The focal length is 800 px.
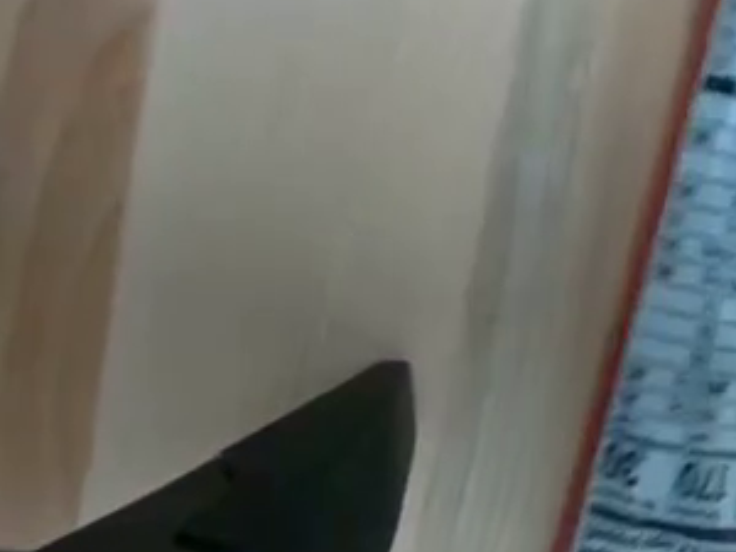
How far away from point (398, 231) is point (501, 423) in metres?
0.030

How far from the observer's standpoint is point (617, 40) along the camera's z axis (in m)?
0.102

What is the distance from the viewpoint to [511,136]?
0.103 meters

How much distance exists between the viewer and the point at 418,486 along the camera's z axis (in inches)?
4.28

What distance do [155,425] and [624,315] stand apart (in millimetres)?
62

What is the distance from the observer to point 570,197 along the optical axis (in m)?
0.105

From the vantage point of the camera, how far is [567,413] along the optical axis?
11.0 centimetres

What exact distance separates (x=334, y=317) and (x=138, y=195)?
2.7 centimetres

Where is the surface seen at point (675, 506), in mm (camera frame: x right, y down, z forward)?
(43, 33, 107)

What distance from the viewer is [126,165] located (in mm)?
98

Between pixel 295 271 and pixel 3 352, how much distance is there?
33mm

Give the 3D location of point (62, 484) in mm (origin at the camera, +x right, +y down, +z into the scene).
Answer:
(-35, 25, 103)

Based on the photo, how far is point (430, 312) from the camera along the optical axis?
0.346 feet

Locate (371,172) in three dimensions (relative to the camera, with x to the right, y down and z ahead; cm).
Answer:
(0.1, -1.3, 10.1)

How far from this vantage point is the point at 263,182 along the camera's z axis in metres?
0.100

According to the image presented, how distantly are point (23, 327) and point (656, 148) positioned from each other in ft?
0.269

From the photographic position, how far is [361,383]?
98mm
